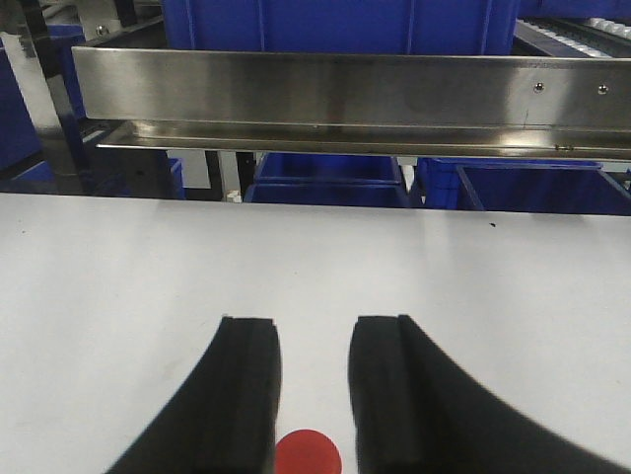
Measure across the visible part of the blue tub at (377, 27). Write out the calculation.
Real span ≈ 32.6 cm
Endpoints: (166, 27), (514, 27)
Apparent span = 514 - 166 = 348 px
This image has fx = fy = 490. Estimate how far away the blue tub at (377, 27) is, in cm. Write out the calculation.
Distance from the camera = focal length * real span / apparent span = 490 * 32.6 / 348 = 45.9 cm
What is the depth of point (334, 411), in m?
0.35
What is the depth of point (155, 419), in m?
0.08
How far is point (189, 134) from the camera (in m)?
0.52
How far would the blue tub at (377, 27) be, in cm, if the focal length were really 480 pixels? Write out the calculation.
Distance from the camera = focal length * real span / apparent span = 480 * 32.6 / 348 = 45.0 cm
